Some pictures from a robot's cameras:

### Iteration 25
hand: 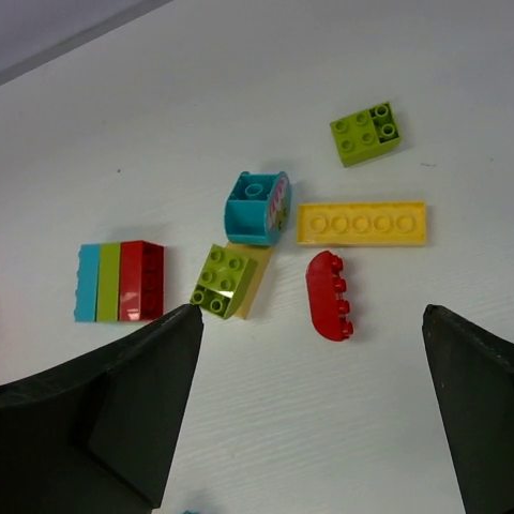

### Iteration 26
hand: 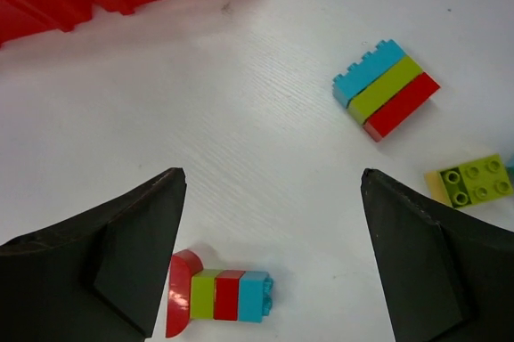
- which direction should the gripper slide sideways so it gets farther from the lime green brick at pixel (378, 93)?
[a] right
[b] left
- [b]
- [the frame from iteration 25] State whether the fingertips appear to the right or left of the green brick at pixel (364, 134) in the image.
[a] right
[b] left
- [b]
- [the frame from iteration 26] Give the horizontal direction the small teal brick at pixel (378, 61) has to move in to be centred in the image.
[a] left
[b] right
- [a]
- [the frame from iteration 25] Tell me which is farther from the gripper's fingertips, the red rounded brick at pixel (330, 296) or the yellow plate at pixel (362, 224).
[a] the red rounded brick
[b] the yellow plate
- [b]
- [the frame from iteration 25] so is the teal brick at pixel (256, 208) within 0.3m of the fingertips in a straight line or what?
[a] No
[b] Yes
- [b]
